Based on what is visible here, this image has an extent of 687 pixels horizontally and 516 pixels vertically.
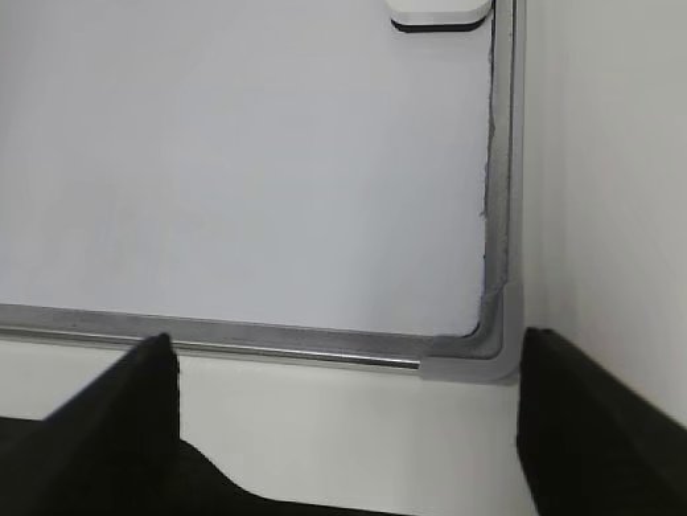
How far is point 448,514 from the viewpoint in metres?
0.298

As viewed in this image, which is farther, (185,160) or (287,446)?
(185,160)

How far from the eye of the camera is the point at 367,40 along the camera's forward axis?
0.382m

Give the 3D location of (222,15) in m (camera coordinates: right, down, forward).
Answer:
(-0.076, -0.152, 0.405)

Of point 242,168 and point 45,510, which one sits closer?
point 45,510

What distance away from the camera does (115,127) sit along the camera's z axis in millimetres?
389

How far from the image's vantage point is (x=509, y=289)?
0.312 meters

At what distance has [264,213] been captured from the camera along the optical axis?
0.354 metres

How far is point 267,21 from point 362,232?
0.154 metres

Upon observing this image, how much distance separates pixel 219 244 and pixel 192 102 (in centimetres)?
9.5

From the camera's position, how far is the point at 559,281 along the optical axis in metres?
0.324

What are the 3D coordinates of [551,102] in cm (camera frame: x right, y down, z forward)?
(11.5, -8.6, 35.6)

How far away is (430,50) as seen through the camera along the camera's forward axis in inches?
14.63

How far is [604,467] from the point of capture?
87mm

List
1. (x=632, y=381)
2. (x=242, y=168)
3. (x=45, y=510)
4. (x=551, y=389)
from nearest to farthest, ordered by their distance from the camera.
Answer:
(x=45, y=510) → (x=551, y=389) → (x=632, y=381) → (x=242, y=168)

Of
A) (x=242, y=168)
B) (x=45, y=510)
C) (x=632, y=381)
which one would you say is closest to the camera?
(x=45, y=510)

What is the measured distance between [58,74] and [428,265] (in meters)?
0.265

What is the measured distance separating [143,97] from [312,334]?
18.5 centimetres

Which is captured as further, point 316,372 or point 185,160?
point 185,160

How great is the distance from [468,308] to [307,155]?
12.4 cm

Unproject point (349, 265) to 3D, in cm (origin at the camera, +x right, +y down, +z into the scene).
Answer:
(0.3, 0.4, 33.7)

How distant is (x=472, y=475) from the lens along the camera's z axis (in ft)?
0.988
